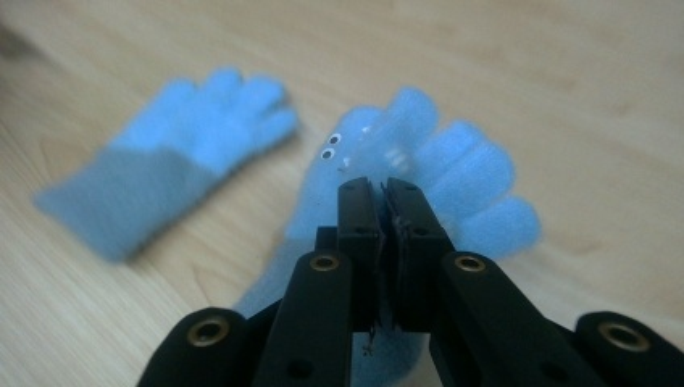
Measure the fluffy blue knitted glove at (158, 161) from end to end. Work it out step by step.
Actual size ≈ 12.5 cm
Edges: (71, 228), (268, 78)
Apparent size = √((268 - 71)² + (228 - 78)²) = 248 px
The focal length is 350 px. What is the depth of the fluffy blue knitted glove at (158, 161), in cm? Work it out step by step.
Depth = focal length · actual size / apparent size = 350 · 12.5 / 248 = 17.6 cm
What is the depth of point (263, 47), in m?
0.24
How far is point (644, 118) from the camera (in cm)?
20.8
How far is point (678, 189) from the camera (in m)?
0.19
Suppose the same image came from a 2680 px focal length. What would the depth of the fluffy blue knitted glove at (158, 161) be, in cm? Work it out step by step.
Depth = focal length · actual size / apparent size = 2680 · 12.5 / 248 = 135.1 cm
